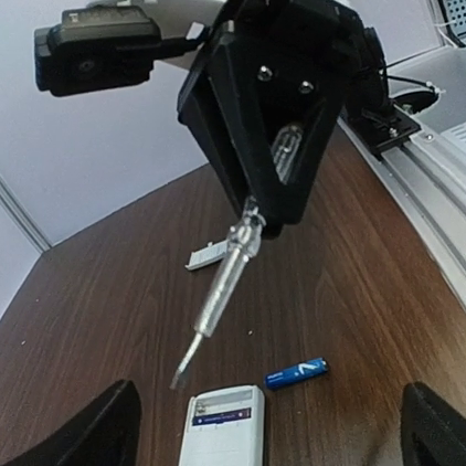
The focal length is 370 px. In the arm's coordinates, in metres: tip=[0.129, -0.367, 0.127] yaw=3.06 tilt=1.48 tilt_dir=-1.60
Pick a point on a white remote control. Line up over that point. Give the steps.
White remote control: at (223, 435)
Going straight down, the gripper lands: below the image
Error right in the image ≈ -0.081 m
Error up in the image ≈ 0.049 m
Image right, in the arm's axes = (cos(yaw), sin(yaw)) = (cos(3.06), sin(3.06)) = (-0.997, 0.082)
Image up, in the arm's axes = (-sin(yaw), cos(yaw)) = (-0.082, -0.997)
Move = error right * image right + error up * image up = -0.081 * (-0.997, 0.082) + 0.049 * (-0.082, -0.997) = (0.077, -0.055) m
Target = tip + move = (0.129, -0.367) + (0.077, -0.055) = (0.206, -0.422) m
Length of the move = sqrt(0.077^2 + (-0.055)^2) = 0.095 m
Lined up to begin with (within 0.02 m)? 0.095 >= 0.02, so no
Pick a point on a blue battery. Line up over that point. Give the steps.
Blue battery: at (314, 367)
Going straight down, the gripper lands: below the image
Error right in the image ≈ -0.022 m
Error up in the image ≈ 0.089 m
Image right, in the arm's axes = (cos(yaw), sin(yaw)) = (cos(3.06), sin(3.06)) = (-0.997, 0.082)
Image up, in the arm's axes = (-sin(yaw), cos(yaw)) = (-0.082, -0.997)
Move = error right * image right + error up * image up = -0.022 * (-0.997, 0.082) + 0.089 * (-0.082, -0.997) = (0.015, -0.091) m
Target = tip + move = (0.129, -0.367) + (0.015, -0.091) = (0.144, -0.458) m
Length of the move = sqrt(0.015^2 + (-0.091)^2) = 0.092 m
Lined up to begin with (within 0.02 m)? 0.092 >= 0.02, so no
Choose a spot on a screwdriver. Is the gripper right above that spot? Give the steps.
Screwdriver: at (245, 234)
Going straight down, the gripper lands: below the image
Error right in the image ≈ -0.003 m
Error up in the image ≈ 0.063 m
Image right, in the arm's axes = (cos(yaw), sin(yaw)) = (cos(3.06), sin(3.06)) = (-0.997, 0.082)
Image up, in the arm's axes = (-sin(yaw), cos(yaw)) = (-0.082, -0.997)
Move = error right * image right + error up * image up = -0.003 * (-0.997, 0.082) + 0.063 * (-0.082, -0.997) = (-0.002, -0.063) m
Target = tip + move = (0.129, -0.367) + (-0.002, -0.063) = (0.127, -0.430) m
Length of the move = sqrt((-0.002)^2 + (-0.063)^2) = 0.063 m
Lined up (within 0.02 m)? 0.063 >= 0.02, so no
